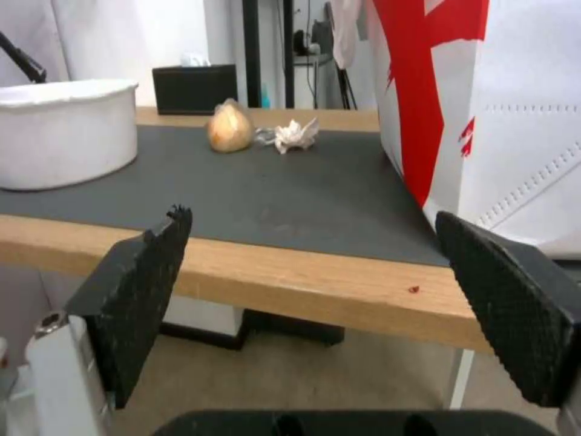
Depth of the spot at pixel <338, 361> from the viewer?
about 1190 mm
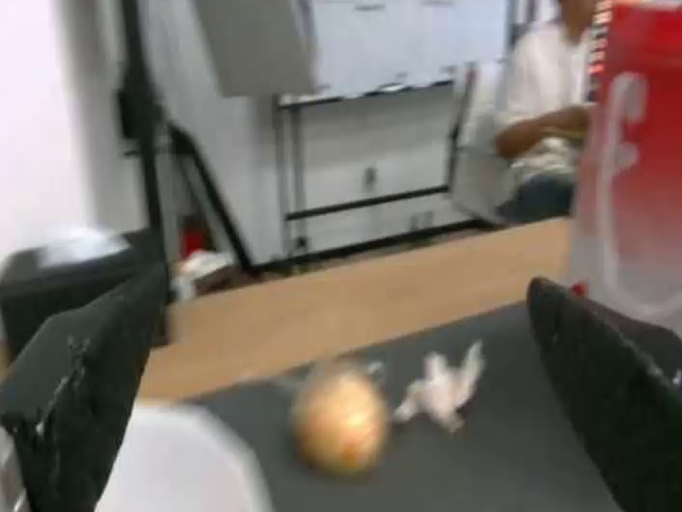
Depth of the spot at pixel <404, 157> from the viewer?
about 3517 mm
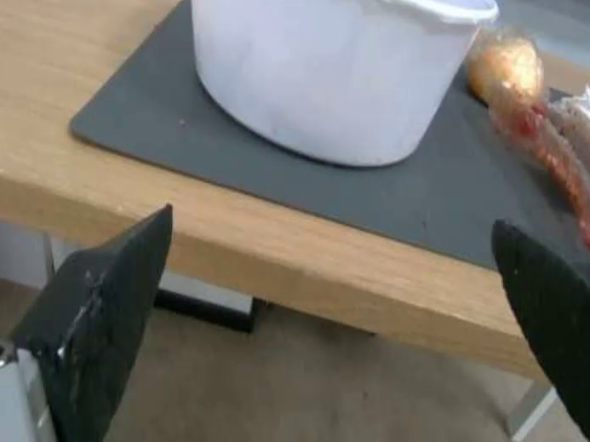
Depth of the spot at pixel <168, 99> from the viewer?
about 292 mm
